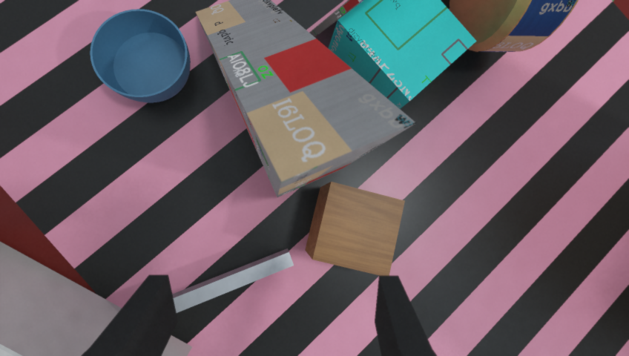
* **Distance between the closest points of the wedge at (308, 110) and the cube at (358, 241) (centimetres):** 0.5 centimeters
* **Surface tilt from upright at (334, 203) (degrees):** 90 degrees
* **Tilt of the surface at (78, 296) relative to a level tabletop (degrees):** 90 degrees
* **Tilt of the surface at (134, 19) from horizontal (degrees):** 84 degrees
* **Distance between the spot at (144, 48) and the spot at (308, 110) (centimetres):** 14.9 centimeters
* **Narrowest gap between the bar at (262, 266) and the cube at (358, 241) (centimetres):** 1.0 centimeters
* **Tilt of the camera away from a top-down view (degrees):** 9 degrees
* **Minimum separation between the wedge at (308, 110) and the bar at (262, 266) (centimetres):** 3.3 centimeters
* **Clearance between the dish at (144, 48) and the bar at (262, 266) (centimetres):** 11.0 centimeters
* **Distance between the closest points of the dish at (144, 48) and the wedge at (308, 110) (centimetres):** 1.3 centimeters
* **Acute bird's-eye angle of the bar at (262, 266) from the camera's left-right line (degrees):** 21 degrees
